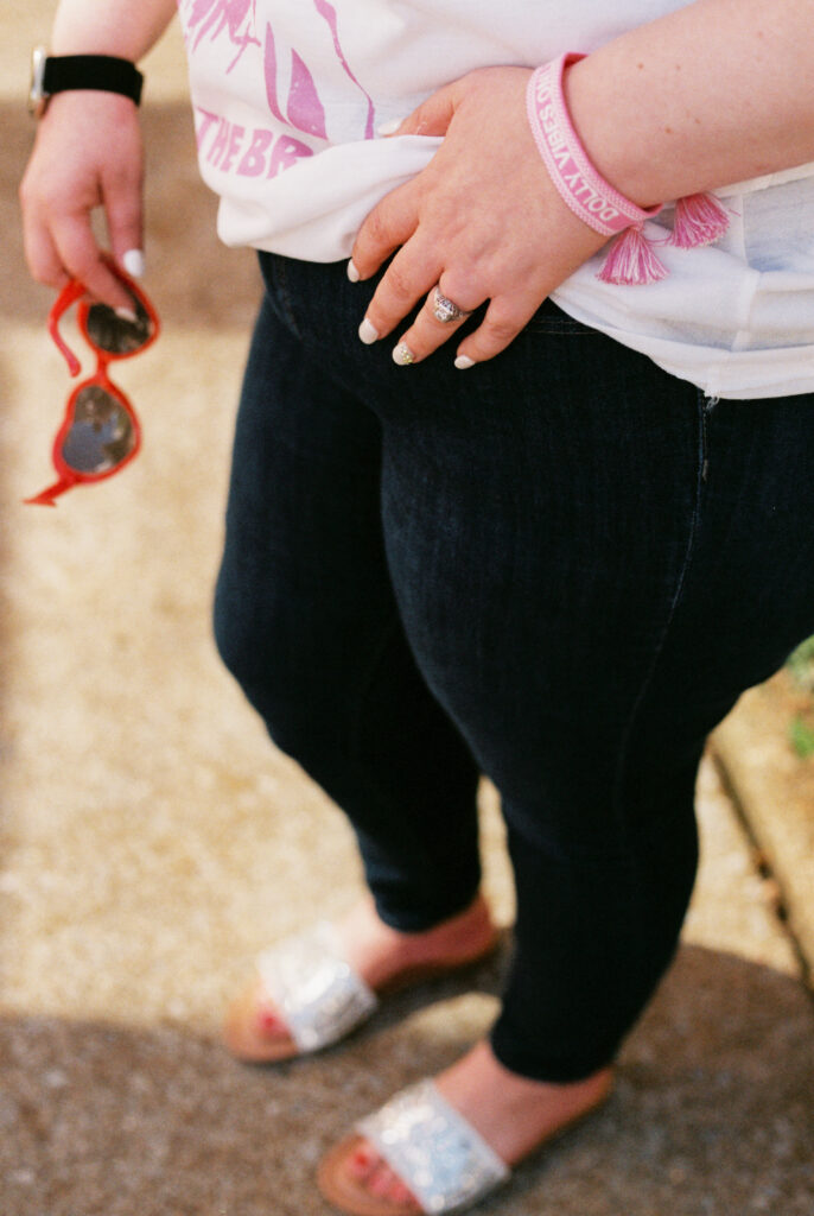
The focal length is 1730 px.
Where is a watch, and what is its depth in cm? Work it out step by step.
Pixel: (80, 77)
Endpoints: (32, 78), (141, 74)
Size in pixels = √((141 - 32)² + (78 - 74)²) = 109 px
Real size ≈ 6.2 cm
Depth = focal length · real size / size in pixels = 1730 · 6.2 / 109 = 98.4 cm
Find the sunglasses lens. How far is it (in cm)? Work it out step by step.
Pixel: (97, 434)
Endpoints: (91, 473), (105, 390)
Size in pixels = √((105 - 91)² + (473 - 390)²) = 84 px
Real size ≈ 5.3 cm
Depth = focal length · real size / size in pixels = 1730 · 5.3 / 84 = 109.2 cm
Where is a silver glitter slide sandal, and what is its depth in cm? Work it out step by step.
Pixel: (315, 989)
Endpoints: (287, 938), (343, 1037)
Size in pixels = √((343 - 287)² + (1037 - 938)²) = 114 px
Real size ≈ 8.3 cm
Depth = focal length · real size / size in pixels = 1730 · 8.3 / 114 = 126.0 cm
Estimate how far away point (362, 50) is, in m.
0.785
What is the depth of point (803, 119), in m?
0.736
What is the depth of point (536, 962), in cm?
108.1
